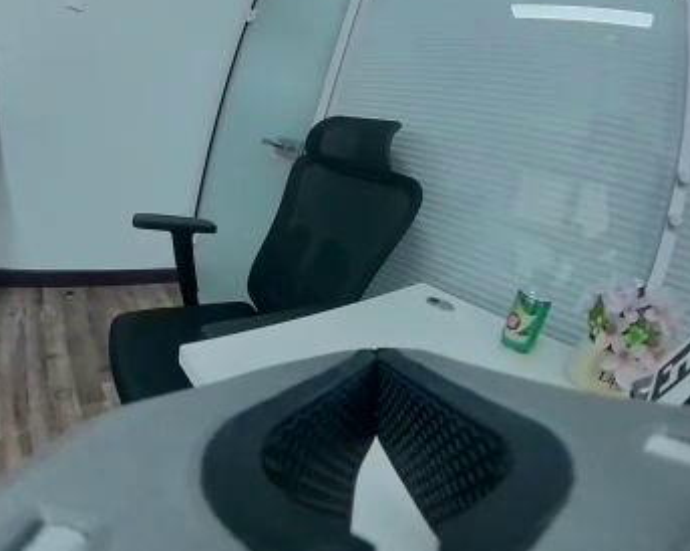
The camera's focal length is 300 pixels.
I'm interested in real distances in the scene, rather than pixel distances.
The direct distance between point (556, 121) and point (345, 19) works out to 885 millimetres.
From the viewpoint of this photo, point (556, 121) is 569 millimetres away.
The distance from point (580, 282) to point (306, 320) is 617 millimetres.
The camera is separated from point (363, 190) by 800 millimetres.
